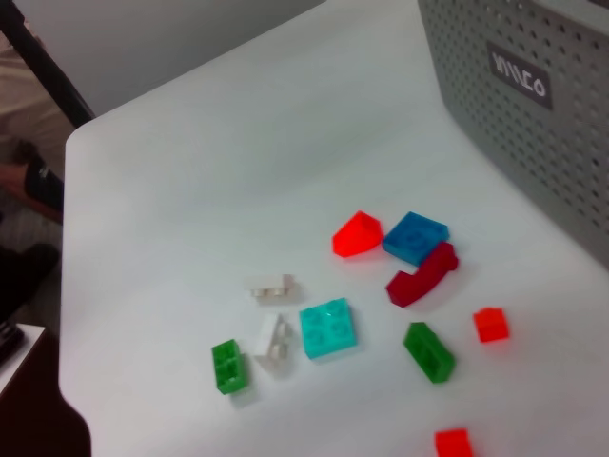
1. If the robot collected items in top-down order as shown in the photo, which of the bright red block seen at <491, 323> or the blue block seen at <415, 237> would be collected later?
the bright red block
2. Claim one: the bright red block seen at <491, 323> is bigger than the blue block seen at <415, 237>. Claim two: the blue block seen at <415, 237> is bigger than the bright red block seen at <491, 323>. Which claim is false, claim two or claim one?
claim one
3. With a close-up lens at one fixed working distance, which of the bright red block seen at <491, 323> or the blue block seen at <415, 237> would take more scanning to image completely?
the blue block
